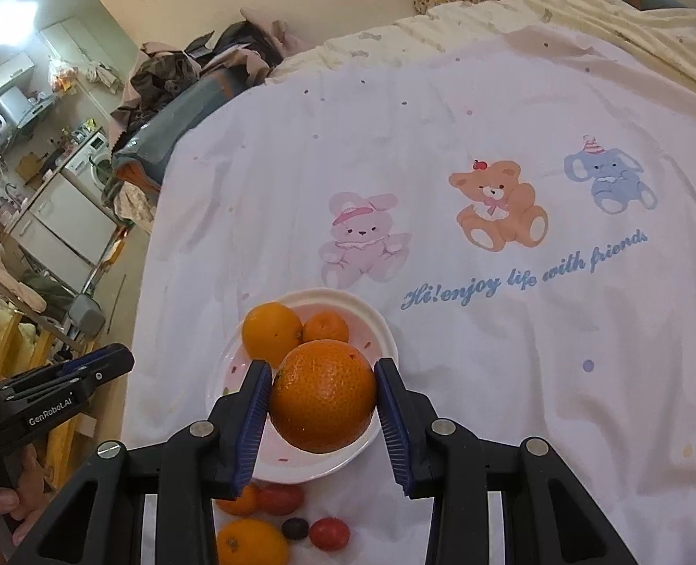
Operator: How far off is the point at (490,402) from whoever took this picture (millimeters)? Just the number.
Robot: 220
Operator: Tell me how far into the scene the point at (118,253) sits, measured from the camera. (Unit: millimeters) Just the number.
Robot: 1985
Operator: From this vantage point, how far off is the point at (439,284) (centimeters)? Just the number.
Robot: 29.9
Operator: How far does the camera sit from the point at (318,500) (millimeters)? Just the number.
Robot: 223
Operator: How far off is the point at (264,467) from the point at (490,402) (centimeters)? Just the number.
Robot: 19.6
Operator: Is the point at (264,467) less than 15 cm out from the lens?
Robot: No
